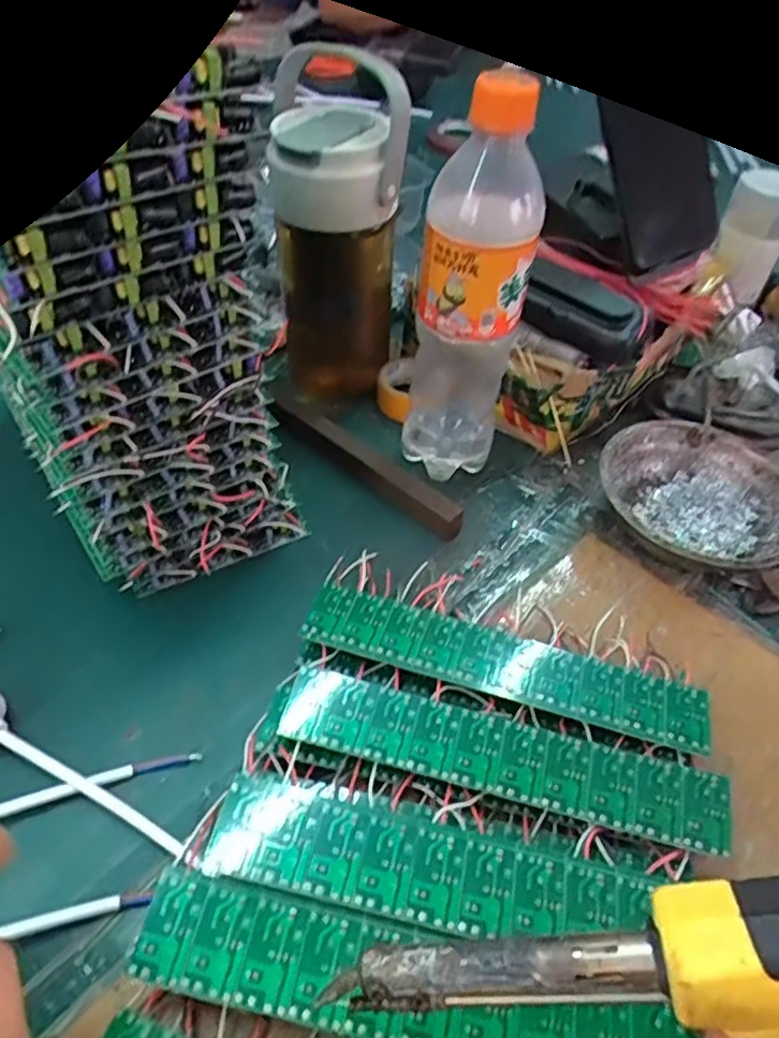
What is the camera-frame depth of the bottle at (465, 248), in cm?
40.8
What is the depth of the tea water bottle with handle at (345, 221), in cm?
46.9
